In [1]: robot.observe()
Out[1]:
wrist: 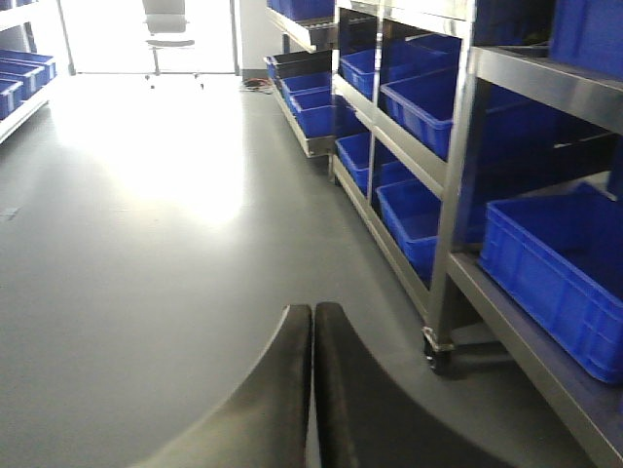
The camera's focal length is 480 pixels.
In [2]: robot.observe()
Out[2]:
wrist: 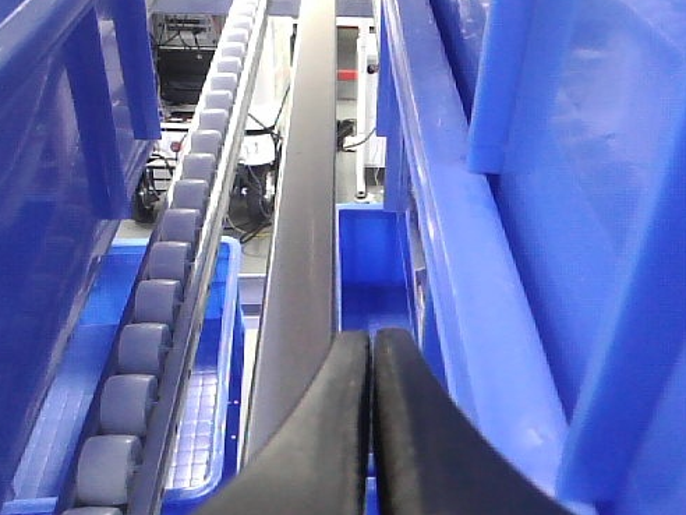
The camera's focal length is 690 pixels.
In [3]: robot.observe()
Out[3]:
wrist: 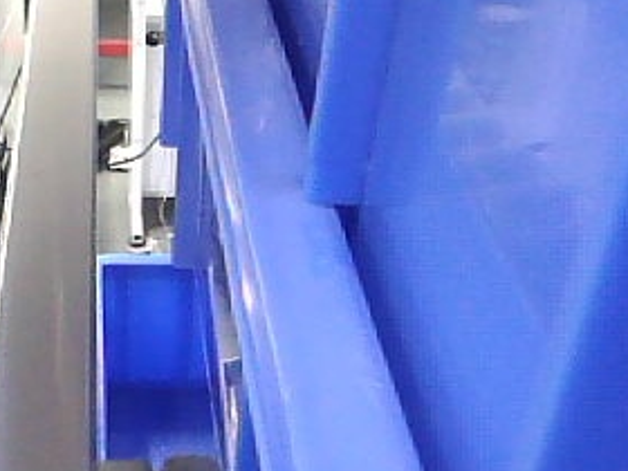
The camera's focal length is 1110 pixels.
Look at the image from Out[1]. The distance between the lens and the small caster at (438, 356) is 4.4 feet.
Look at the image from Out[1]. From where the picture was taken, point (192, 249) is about 6.6 feet away.
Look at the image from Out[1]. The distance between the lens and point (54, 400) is 4.2 feet.
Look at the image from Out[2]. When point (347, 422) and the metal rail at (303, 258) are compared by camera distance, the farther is the metal rail at (303, 258).
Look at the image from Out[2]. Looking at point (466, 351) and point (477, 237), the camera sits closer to point (466, 351).
